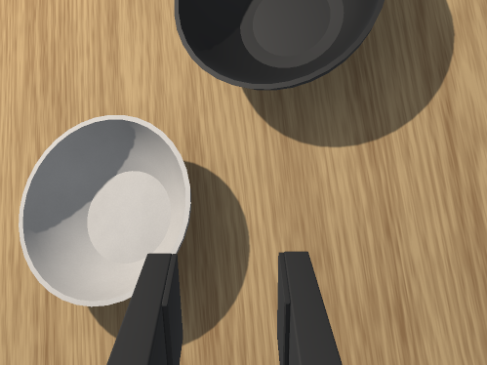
gripper lateral delta to the bowl at (278,10): 1.1 in to the right
the bowl at (102,209) left/right from fingers: 3.4 in to the left
distance from fingertips to the spot at (44,240): 9.9 in
approach-axis distance from the gripper tips to the bowl at (102,209): 8.6 in
wrist image vertical delta from the gripper axis to the bowl at (278,10): 1.0 in up
